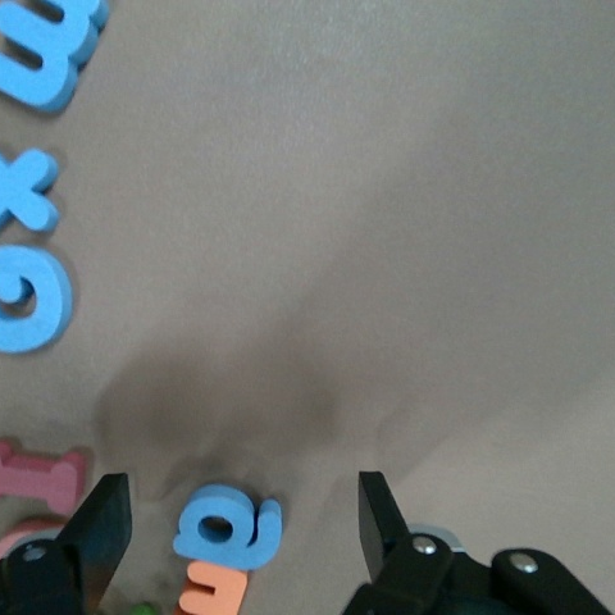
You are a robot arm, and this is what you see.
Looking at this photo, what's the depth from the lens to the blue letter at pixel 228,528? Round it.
~7 inches
